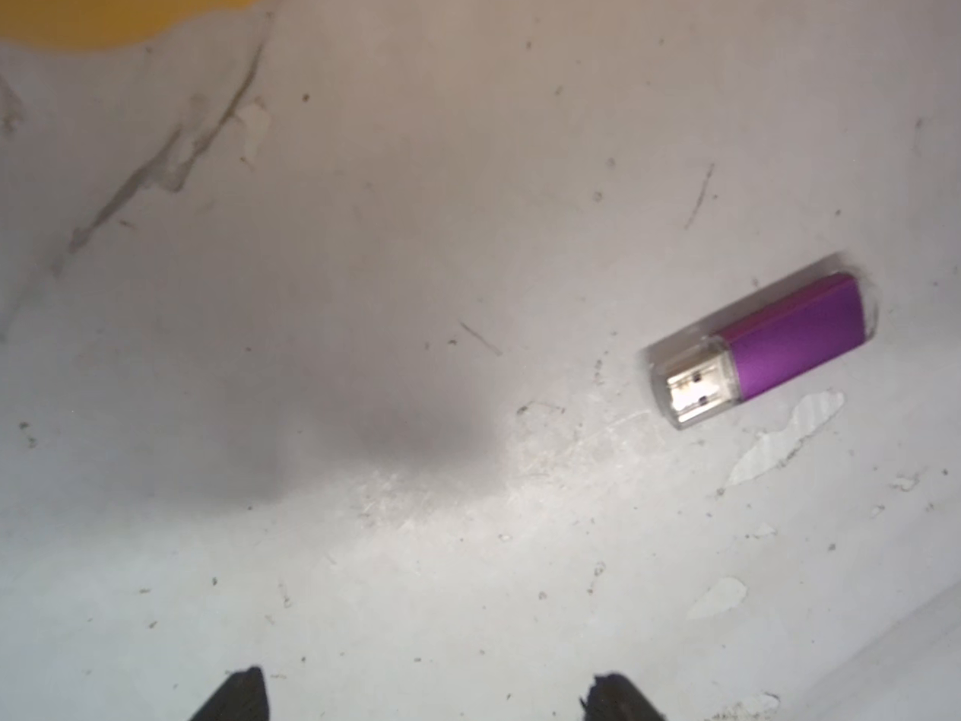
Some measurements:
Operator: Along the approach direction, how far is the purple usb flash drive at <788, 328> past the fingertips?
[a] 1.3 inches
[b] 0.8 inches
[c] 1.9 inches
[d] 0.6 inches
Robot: c
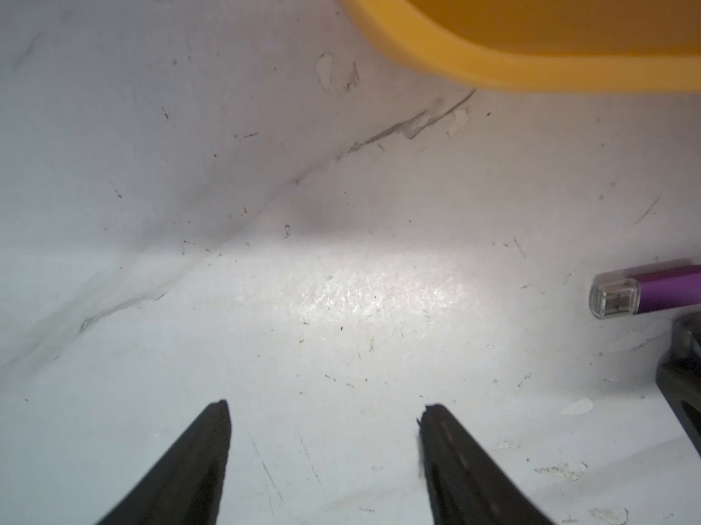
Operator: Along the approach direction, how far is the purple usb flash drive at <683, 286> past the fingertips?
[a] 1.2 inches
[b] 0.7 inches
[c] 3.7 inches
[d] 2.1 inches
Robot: d
